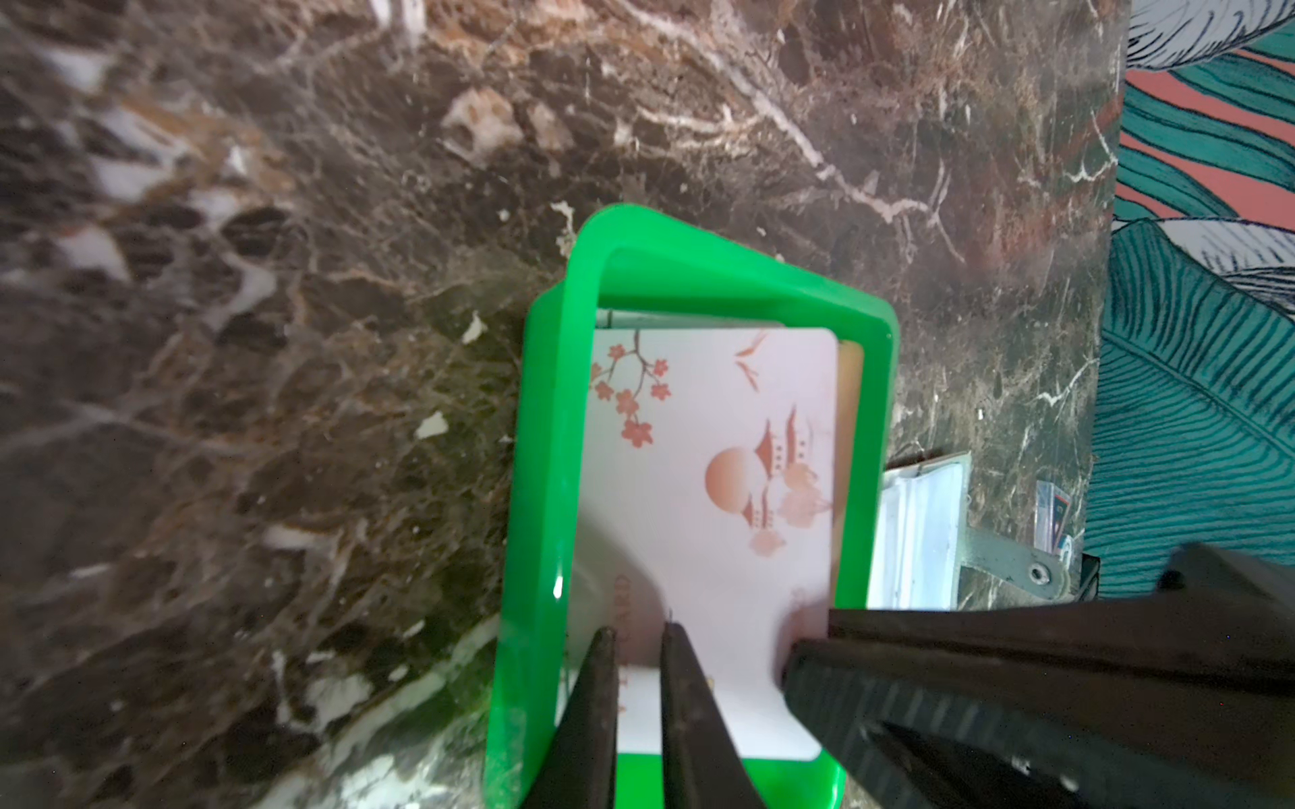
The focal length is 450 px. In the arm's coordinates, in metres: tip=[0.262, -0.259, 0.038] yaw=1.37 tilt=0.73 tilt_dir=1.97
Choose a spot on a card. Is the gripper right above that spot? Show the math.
Card: pixel (703, 532)
Where the gripper would land: (630, 652)
Error right in the picture ≈ 0.014 m
Error up in the picture ≈ 0.023 m
Picture right, in the arm's axes = (cos(yaw), sin(yaw)) = (cos(1.37), sin(1.37)) = (0.199, 0.980)
Picture up, in the arm's axes = (-sin(yaw), cos(yaw)) = (-0.980, 0.199)
Move = error right * picture right + error up * picture up = 0.014 * (0.199, 0.980) + 0.023 * (-0.980, 0.199) = (-0.020, 0.018) m
Target = tip + move = (0.262, -0.259) + (-0.020, 0.018) = (0.242, -0.241) m
Distance to move = sqrt((-0.020)^2 + 0.018^2) = 0.027 m
Lined up (within 0.02 m)? 0.027 >= 0.02, so no
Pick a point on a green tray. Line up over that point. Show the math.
Green tray: pixel (739, 288)
Where the gripper would land: (630, 652)
Error right in the picture ≈ 0.019 m
Error up in the picture ≈ 0.070 m
Picture right, in the arm's axes = (cos(yaw), sin(yaw)) = (cos(1.37), sin(1.37)) = (0.199, 0.980)
Picture up, in the arm's axes = (-sin(yaw), cos(yaw)) = (-0.980, 0.199)
Move = error right * picture right + error up * picture up = 0.019 * (0.199, 0.980) + 0.070 * (-0.980, 0.199) = (-0.065, 0.033) m
Target = tip + move = (0.262, -0.259) + (-0.065, 0.033) = (0.197, -0.226) m
Distance to move = sqrt((-0.065)^2 + 0.033^2) = 0.073 m
Lined up to begin with (within 0.02 m)? 0.073 >= 0.02, so no
